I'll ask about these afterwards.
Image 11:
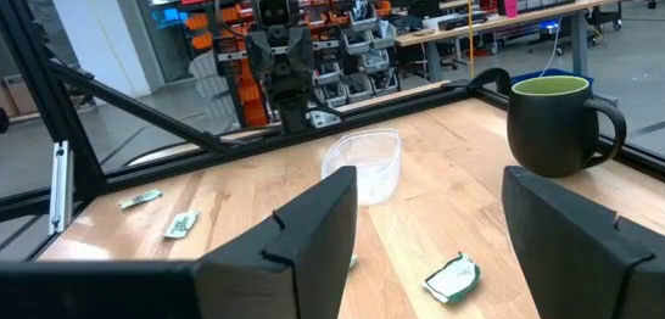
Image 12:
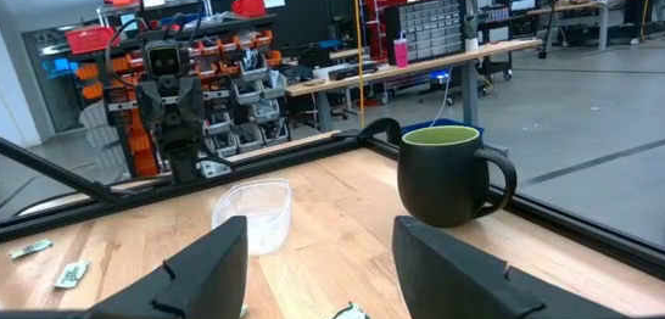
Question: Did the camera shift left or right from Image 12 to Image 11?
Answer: Left

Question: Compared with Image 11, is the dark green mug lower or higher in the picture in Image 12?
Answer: Lower

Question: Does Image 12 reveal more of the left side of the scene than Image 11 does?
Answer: No

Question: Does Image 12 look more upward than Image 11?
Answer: Yes

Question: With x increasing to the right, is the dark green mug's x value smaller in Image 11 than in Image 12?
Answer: No

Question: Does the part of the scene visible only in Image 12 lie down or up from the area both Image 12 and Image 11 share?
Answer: Up

